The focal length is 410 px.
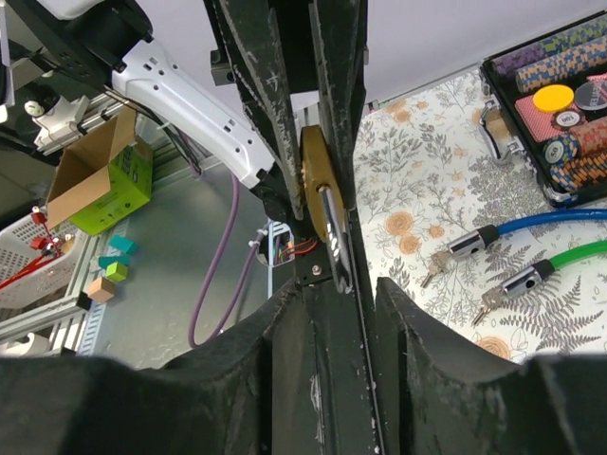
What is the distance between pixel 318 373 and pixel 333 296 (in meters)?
0.101

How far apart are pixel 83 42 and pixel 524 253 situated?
1.729ft

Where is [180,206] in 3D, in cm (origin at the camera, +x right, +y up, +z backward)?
(-23.9, 4.2, -83.4)

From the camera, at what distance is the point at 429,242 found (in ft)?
1.719

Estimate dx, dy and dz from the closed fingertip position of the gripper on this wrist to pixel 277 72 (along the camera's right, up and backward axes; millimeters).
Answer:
(-23, 78, -6)

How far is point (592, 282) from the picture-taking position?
402 millimetres

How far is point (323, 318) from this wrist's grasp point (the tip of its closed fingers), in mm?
396

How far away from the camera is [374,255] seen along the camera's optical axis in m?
0.554

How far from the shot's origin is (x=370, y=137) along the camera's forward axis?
2.269 ft

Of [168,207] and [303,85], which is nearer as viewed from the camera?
[303,85]

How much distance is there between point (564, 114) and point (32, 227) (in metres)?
1.343

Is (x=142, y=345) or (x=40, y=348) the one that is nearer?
(x=142, y=345)

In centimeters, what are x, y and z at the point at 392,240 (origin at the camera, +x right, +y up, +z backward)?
(12.2, -1.8, -55.3)

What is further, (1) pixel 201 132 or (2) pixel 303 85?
(1) pixel 201 132

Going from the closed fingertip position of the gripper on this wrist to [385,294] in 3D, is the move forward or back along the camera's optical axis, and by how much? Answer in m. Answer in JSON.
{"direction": "back", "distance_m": 0.029}

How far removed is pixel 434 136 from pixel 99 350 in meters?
0.646

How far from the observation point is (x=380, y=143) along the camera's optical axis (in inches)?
26.44

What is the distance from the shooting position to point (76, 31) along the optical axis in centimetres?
43.4

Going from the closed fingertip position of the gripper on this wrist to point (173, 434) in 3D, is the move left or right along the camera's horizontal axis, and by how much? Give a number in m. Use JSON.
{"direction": "left", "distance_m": 0.027}

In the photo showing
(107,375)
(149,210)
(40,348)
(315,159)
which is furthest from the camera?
(149,210)

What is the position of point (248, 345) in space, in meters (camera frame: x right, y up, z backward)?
(-0.011, -0.024, -0.084)

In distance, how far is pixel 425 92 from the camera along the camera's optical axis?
693mm

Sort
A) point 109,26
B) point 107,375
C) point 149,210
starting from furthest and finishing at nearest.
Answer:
1. point 149,210
2. point 109,26
3. point 107,375

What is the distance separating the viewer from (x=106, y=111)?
1.262 m

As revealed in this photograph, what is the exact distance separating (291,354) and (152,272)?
708 millimetres

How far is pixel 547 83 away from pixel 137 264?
746 mm

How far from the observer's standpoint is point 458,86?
26.08 inches
